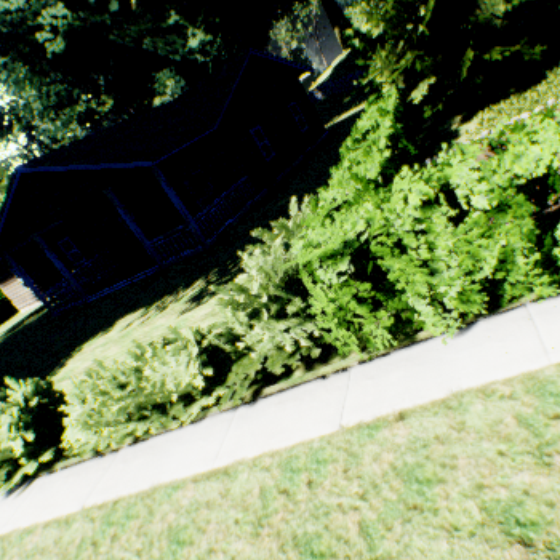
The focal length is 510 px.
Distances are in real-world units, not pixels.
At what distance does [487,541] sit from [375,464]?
139cm

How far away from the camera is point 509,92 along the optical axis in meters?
15.2

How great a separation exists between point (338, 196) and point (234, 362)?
303 centimetres

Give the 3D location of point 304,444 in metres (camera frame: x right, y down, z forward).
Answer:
(0.29, 1.81, 5.55)

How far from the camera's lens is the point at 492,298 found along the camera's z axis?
5.69 m

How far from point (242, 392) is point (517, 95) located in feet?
40.7

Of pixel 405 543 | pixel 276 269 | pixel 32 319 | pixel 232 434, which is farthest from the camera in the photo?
pixel 32 319

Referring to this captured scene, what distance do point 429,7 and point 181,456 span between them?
12.4m

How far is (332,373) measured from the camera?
6.55 metres

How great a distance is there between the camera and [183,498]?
5.95 m

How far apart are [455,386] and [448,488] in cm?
127

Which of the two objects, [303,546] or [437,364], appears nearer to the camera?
[303,546]

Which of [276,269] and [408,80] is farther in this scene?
[408,80]

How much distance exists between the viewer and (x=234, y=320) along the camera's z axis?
7315 millimetres

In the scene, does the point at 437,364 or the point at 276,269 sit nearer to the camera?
the point at 437,364

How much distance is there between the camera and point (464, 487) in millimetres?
3889

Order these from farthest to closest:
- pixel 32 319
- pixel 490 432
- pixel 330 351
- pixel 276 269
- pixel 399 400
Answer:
pixel 32 319 → pixel 276 269 → pixel 330 351 → pixel 399 400 → pixel 490 432

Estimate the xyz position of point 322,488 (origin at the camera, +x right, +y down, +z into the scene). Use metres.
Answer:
(0.42, 2.00, 4.78)

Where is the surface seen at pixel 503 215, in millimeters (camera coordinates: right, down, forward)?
(2327, -661, 5144)

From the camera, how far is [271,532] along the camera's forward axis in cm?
467

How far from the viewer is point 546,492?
3.46 meters

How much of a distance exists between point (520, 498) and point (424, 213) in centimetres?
293

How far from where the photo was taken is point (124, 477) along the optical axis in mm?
7206
